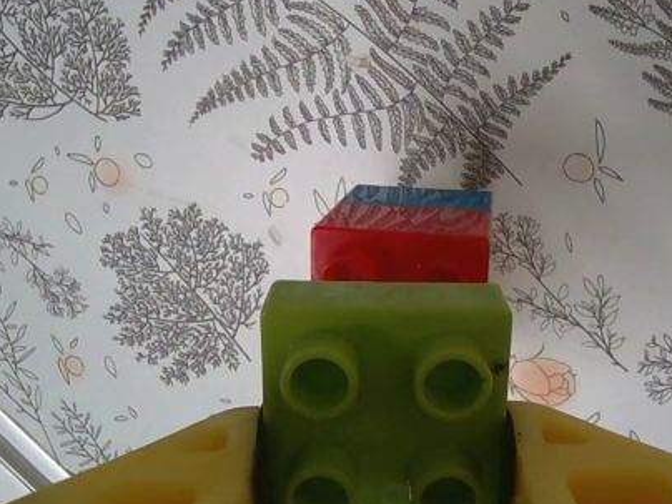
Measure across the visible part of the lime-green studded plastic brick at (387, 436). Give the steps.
True size ≈ 3.0 cm
Edges: (265, 436), (503, 436)
Size in the image = 503 - 265 = 238 px
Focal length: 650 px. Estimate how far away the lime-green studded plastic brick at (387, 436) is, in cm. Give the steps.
Distance = focal length × true size / size in the image = 650 × 3.0 / 238 = 8.2 cm
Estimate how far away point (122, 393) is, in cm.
22.4
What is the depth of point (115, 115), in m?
0.202
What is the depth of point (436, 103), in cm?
18.3
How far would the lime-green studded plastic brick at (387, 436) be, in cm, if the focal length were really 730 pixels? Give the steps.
Distance = focal length × true size / size in the image = 730 × 3.0 / 238 = 9.2 cm
